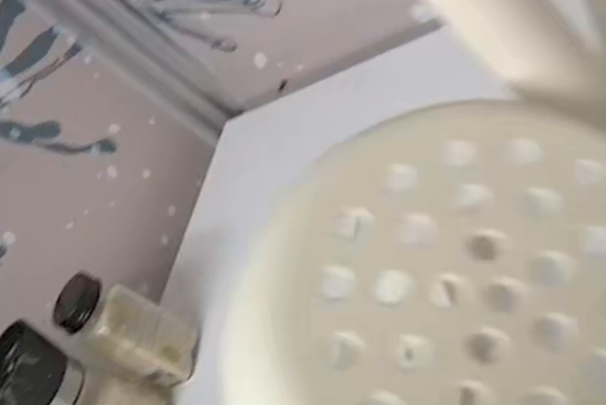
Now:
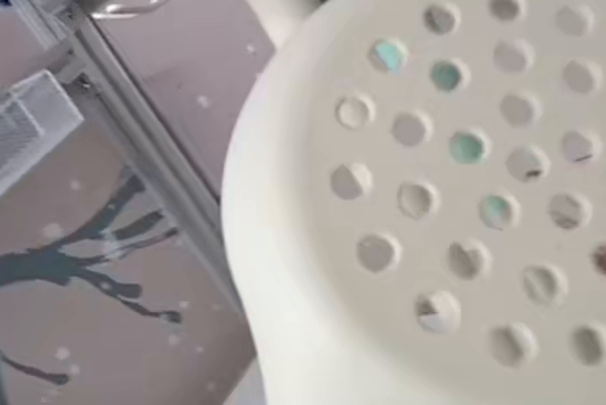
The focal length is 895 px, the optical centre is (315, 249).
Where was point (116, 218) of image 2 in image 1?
[1, 51]
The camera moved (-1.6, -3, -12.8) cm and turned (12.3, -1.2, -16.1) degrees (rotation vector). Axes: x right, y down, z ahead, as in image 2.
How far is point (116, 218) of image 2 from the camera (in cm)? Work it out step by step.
Match in image 1: (1, 51)
Lens distortion: small, but non-square pixels can throw off triangulation
Estimated depth ≈ 94.0 cm
